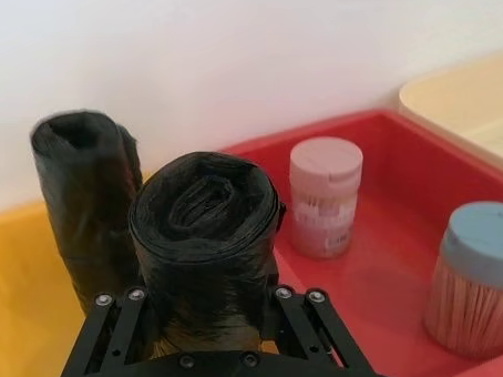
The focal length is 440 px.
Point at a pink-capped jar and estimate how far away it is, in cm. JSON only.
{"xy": [326, 164], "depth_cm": 31.4}
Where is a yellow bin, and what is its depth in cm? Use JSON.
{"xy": [11, 321], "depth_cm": 33.2}
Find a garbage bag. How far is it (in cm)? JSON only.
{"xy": [85, 154], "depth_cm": 19.7}
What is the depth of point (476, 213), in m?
0.248
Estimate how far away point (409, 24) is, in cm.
39.5
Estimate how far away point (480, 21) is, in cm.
43.3
